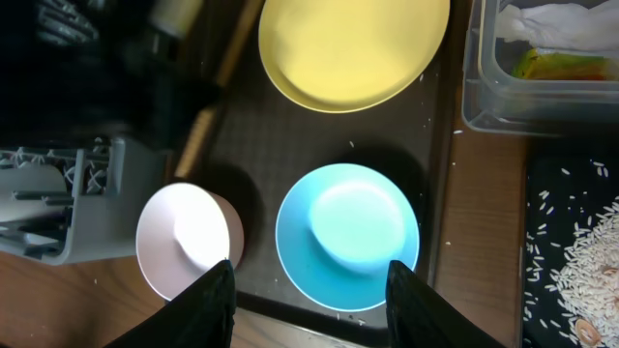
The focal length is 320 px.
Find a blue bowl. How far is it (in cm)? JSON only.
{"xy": [346, 230], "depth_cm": 30.2}
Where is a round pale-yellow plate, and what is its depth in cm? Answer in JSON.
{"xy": [349, 48], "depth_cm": 31.3}
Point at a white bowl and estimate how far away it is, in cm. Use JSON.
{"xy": [190, 227], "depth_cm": 36.0}
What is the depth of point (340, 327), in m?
0.299
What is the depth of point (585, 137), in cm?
24.1
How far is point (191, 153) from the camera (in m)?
0.376
